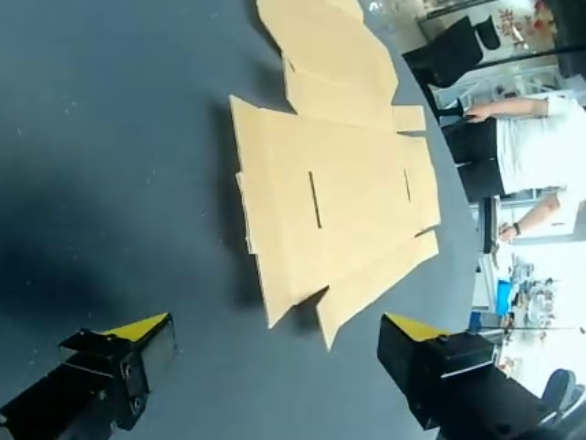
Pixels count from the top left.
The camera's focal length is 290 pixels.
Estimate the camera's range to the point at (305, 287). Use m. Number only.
0.208

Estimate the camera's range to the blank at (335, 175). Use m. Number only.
0.248

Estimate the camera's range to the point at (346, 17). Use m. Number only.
0.303

